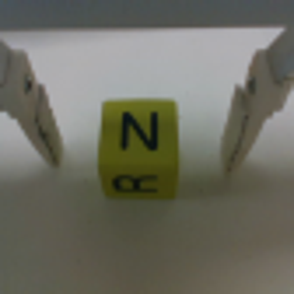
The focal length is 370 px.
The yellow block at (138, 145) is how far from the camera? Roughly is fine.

~6 in.

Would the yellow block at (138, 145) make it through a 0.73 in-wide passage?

No.

